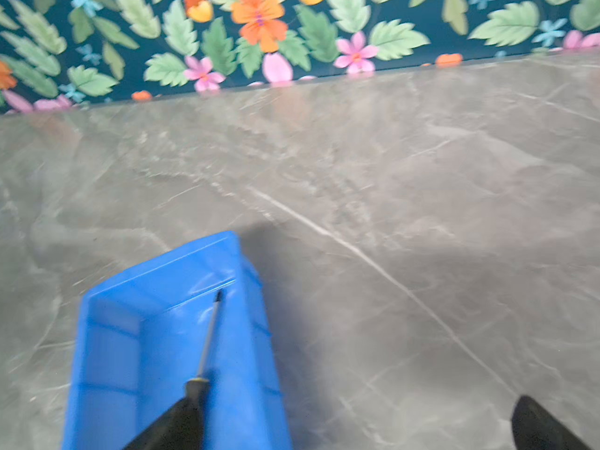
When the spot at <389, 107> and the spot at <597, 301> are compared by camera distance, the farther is the spot at <389, 107>.
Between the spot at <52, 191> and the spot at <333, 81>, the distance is 0.41 metres.
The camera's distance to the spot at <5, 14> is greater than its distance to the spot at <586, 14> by 0.18 metres.
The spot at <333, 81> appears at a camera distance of 0.44 metres.
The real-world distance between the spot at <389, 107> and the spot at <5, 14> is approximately 0.55 metres.
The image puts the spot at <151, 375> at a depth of 0.29 metres.
